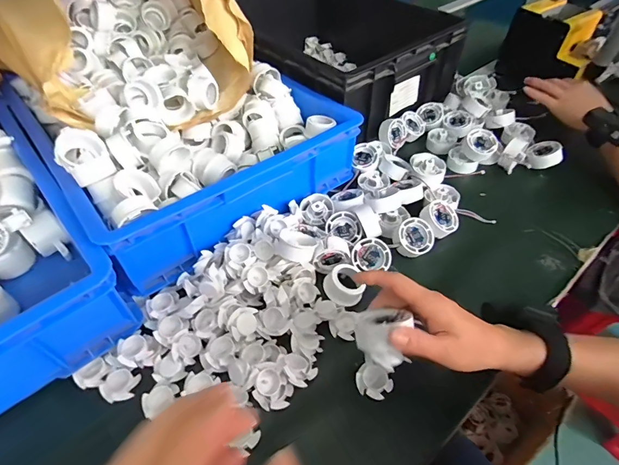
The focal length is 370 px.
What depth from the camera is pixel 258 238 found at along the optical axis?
0.511 m

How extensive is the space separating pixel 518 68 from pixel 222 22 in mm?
706

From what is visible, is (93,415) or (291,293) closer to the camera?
(291,293)

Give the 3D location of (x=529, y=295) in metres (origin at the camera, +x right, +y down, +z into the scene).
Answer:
(0.320, 0.092, 0.533)

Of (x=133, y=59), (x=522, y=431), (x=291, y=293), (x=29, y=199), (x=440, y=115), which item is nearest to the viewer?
(x=291, y=293)

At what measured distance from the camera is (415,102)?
0.736 m

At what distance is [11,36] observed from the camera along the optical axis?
58.7 centimetres

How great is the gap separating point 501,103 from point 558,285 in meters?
0.464

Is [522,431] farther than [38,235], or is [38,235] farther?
[522,431]

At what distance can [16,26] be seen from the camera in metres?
0.573

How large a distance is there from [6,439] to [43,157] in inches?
14.42

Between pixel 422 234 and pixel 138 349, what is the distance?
15.99 inches

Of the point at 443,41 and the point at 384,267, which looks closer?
the point at 384,267

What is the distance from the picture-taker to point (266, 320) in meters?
0.451

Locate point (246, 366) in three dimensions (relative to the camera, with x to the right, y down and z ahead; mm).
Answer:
(-70, 149, 409)

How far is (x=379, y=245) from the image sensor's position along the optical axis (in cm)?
51.1

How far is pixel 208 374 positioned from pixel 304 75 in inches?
19.94

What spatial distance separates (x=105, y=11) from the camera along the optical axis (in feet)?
2.163

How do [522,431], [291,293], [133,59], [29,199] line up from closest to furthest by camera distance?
[291,293] → [29,199] → [133,59] → [522,431]

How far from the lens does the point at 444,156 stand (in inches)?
26.77

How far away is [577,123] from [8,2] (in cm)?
98.1

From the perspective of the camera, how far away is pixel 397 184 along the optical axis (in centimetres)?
61.8

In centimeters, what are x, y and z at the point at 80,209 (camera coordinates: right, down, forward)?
(-27.5, -2.8, 44.1)
